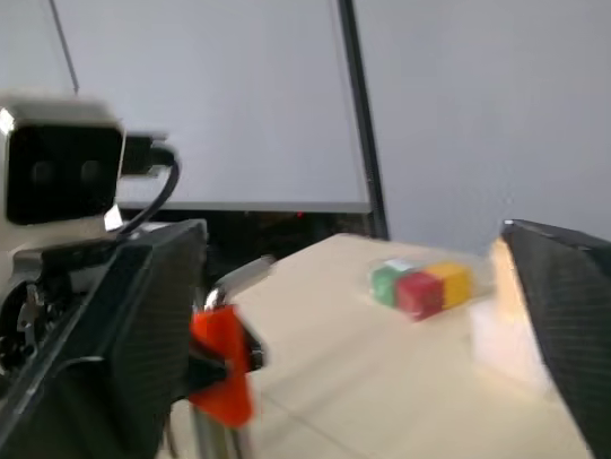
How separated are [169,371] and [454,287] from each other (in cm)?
49.5

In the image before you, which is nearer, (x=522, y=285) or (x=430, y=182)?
(x=522, y=285)

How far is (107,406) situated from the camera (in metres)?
0.064

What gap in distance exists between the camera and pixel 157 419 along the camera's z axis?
2.94 inches

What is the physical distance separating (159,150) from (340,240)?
665 millimetres

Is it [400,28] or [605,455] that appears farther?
[400,28]

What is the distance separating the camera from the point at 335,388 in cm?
42.5

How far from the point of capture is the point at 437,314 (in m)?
0.512

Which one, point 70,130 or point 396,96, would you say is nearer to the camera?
point 70,130

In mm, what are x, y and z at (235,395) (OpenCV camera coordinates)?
(-27, 65, 176)

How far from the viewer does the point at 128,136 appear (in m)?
0.187

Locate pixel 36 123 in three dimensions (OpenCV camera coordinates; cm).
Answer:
(-8.9, -3.5, 14.3)

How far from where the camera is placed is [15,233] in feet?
0.509

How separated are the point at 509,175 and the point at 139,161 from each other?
2.441 ft

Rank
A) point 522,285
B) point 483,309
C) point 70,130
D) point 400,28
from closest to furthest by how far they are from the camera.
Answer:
point 522,285 → point 70,130 → point 483,309 → point 400,28

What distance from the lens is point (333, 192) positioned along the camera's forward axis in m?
1.098

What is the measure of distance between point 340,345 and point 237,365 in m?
0.334

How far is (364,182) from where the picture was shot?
1.026 metres

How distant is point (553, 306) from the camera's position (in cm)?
8.4

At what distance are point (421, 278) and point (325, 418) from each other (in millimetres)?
210

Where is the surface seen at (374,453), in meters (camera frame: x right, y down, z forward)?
(0.051, 0.167, 0.339)

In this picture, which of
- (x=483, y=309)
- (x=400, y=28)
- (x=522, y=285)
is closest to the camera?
(x=522, y=285)

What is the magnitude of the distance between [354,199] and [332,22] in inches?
15.61
